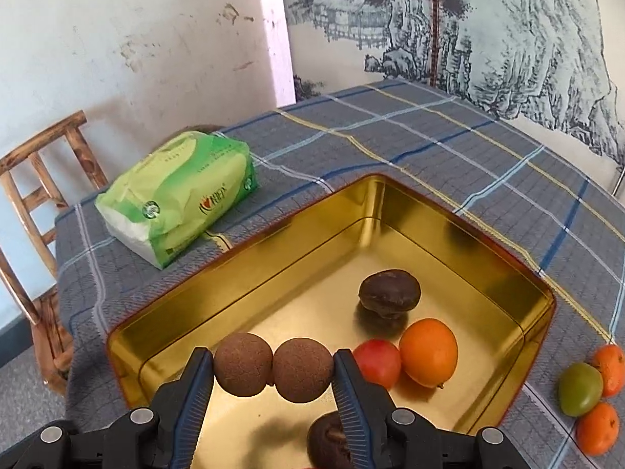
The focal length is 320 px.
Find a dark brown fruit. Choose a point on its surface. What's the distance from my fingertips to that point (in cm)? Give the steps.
Where the fingertips would meet: pixel (273, 360), depth ≈ 12.9 cm
Dark brown fruit: pixel (390, 292), depth ≈ 18.8 cm
Forward = object depth - fingertip depth = 18.8 - 12.9 = 5.9 cm
Right of the fingertips ≈ 7.4 cm
Down from the fingertips ≈ -2.4 cm
Straight-line distance = √(forward² + right² + down²) = √(5.9² + 7.4² + (-2.4)²) = 9.8 cm
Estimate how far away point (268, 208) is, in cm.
26.5
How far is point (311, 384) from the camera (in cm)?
10.9
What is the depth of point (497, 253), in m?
0.18
